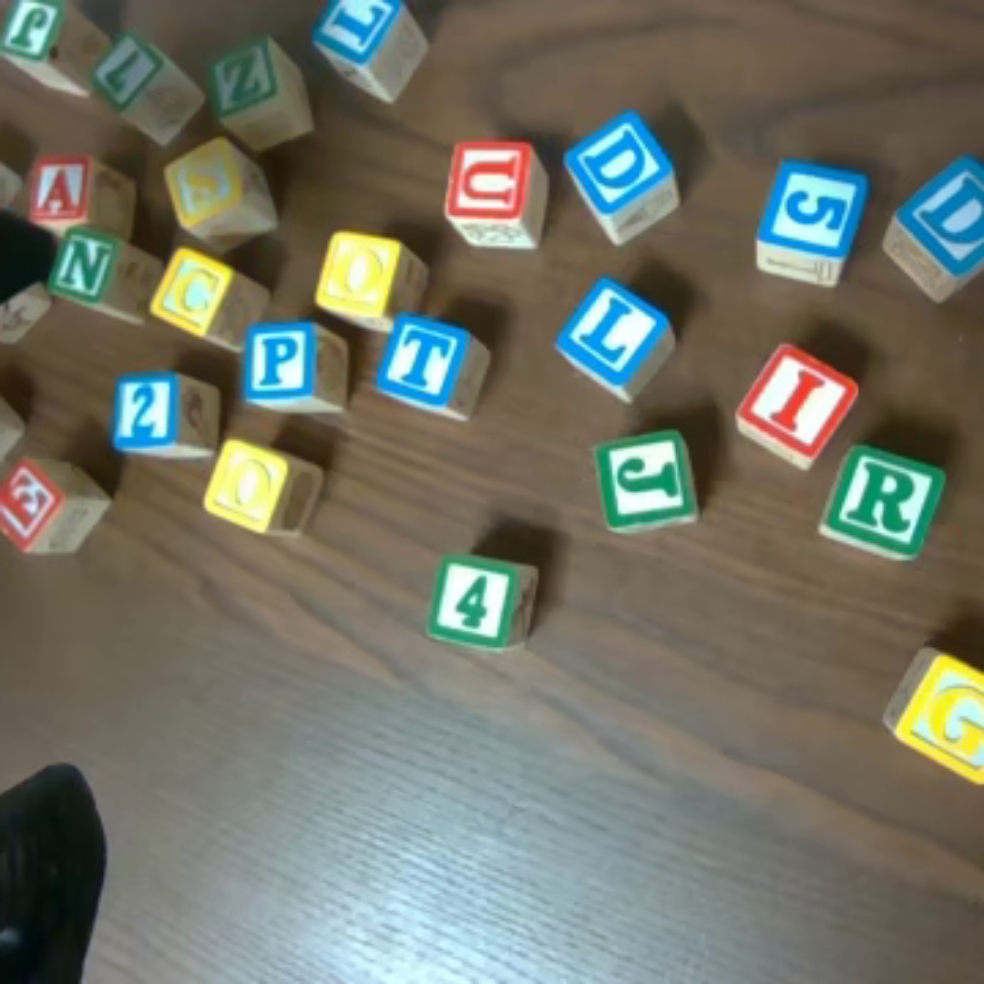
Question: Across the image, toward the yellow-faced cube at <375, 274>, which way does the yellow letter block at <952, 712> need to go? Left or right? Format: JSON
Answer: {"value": "left"}

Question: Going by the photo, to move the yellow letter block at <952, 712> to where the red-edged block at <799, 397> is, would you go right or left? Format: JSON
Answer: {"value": "left"}

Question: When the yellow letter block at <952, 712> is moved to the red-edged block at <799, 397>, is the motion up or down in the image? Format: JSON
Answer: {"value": "up"}

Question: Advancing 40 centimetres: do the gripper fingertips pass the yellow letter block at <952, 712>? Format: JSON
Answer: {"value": true}

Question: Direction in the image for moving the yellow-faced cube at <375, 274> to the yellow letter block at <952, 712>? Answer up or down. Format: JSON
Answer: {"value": "down"}

